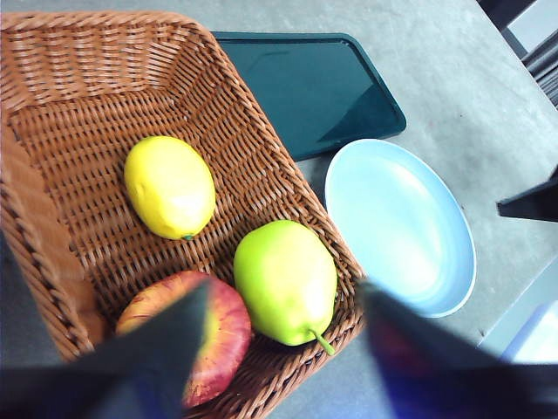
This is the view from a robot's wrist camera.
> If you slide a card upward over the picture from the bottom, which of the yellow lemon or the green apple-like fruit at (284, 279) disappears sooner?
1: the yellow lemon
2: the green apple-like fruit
2
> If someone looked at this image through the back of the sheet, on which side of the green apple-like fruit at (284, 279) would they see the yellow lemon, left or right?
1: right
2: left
1
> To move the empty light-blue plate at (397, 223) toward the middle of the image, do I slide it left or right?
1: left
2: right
1
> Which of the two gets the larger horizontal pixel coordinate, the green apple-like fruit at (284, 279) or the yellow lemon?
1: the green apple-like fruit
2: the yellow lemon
1
